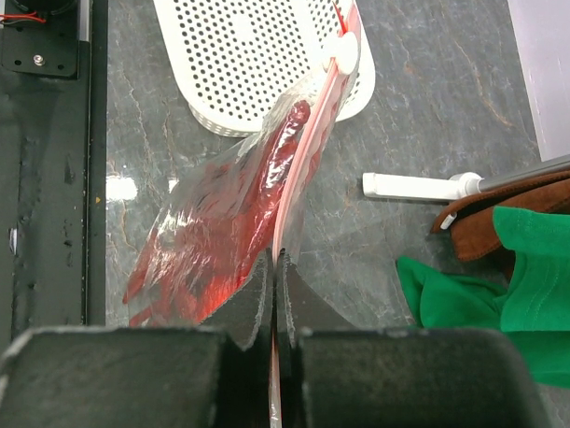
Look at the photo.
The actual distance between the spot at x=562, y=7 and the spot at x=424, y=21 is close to 9.5 inches.
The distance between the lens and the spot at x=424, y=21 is 24.2 inches.
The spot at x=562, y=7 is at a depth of 24.7 inches.
